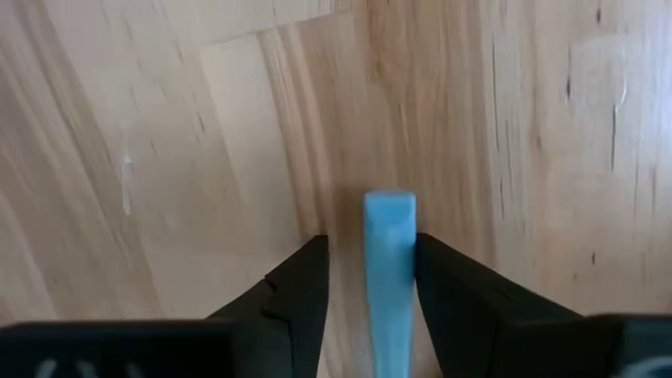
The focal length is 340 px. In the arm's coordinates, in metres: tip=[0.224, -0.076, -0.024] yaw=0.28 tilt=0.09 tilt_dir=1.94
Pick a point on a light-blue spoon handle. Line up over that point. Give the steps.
Light-blue spoon handle: pixel (391, 227)
Going straight down, the gripper lands at: (375, 247)
Error right in the image ~ 0.003 m
Error up in the image ~ 0.015 m
Image right, in the arm's axes = (cos(yaw), sin(yaw)) = (cos(0.28), sin(0.28)) = (0.961, 0.276)
Image up, in the arm's axes = (-sin(yaw), cos(yaw)) = (-0.276, 0.961)
Move = error right * image right + error up * image up = 0.003 * (0.961, 0.276) + 0.015 * (-0.276, 0.961) = (-0.001, 0.015) m
New position = tip + move = (0.224, -0.076) + (-0.001, 0.015) = (0.223, -0.061) m
Length of the move = sqrt((-0.001)**2 + 0.015**2) = 0.015 m
Lined up before moving (within 0.02 m)? 0.015 < 0.02, so yes
